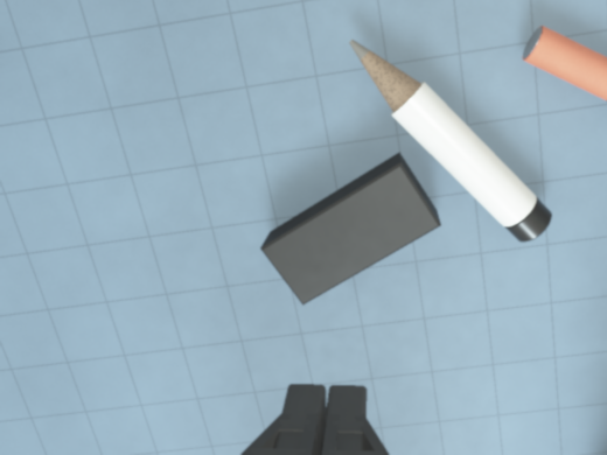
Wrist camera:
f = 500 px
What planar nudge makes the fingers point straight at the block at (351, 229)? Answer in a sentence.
Adjust 0.1 centimetres right and 0.9 centimetres up.
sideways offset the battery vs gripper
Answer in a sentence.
I'd say 9.1 centimetres right.
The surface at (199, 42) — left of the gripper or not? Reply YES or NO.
YES
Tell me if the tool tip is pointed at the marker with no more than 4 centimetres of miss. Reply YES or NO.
NO
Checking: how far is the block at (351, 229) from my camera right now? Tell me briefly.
Approximately 19.9 centimetres.
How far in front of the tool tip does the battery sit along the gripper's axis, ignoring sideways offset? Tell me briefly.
9.5 centimetres or so.
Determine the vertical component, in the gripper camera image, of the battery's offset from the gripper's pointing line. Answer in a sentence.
It's 7.0 centimetres up.
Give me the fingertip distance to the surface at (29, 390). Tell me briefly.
Looks like 21.2 centimetres.
